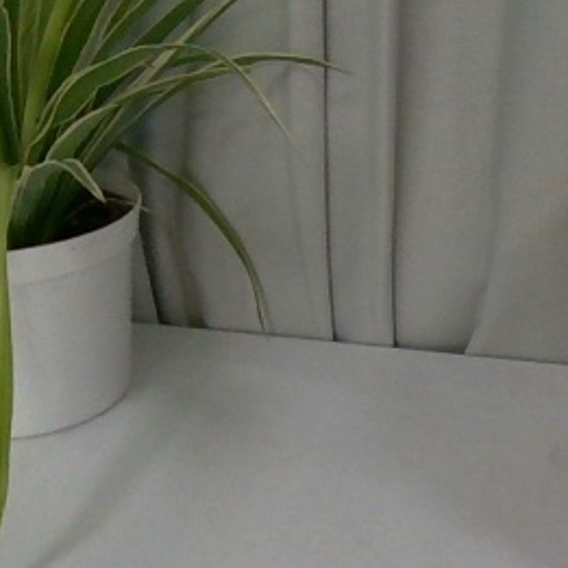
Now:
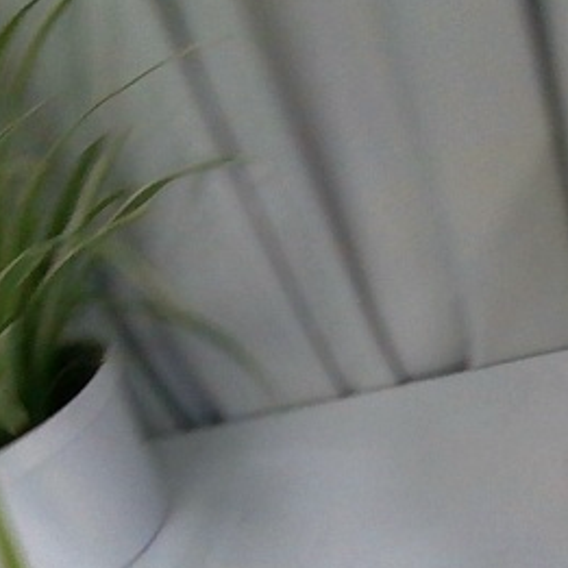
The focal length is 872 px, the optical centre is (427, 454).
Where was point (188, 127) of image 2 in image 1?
[297, 16]
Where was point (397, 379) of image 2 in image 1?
[392, 341]
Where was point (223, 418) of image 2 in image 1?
[204, 324]
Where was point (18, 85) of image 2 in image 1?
out of view
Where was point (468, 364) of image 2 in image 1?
[465, 349]
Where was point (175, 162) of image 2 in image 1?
[272, 44]
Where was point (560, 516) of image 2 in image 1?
[535, 502]
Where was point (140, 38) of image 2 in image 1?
out of view
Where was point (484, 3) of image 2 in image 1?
out of view
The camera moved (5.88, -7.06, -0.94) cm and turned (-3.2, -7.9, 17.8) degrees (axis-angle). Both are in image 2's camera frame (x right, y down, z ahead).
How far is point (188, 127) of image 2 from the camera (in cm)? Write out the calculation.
Same point in image 1: (297, 16)
Lens distortion: small
Without the rotation = (297, 16) rotated by (3.2, 7.9, -17.8) degrees = (279, 8)
Disparity in y = 8 - 127 = -119 px
Pixels from centre = 8 - 454 = -446 px
Depth = (focal length * move down - pixels from centre * move ahead) / disparity = (872 * (-7.06) - (-446) * (-0.94)) / (-119) = (-6156.32 - 419.24) / (-119) = -6575.56 / (-119) = 55.3 cm
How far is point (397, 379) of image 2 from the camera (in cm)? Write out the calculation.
Same point in image 1: (392, 341)
Lens distortion: small
Without the rotation = (392, 341) rotated by (3.2, 7.9, -17.8) degrees = (470, 289)
Disparity in y = 289 - 379 = -90 px
Pixels from centre = 289 - 454 = -165 px
Depth = (focal length * move down - pixels from centre * move ahead) / disparity = (872 * (-7.06) - (-165) * (-0.94)) / (-90) = (-6156.32 - 155.1) / (-90) = -6311.42 / (-90) = 70.1 cm
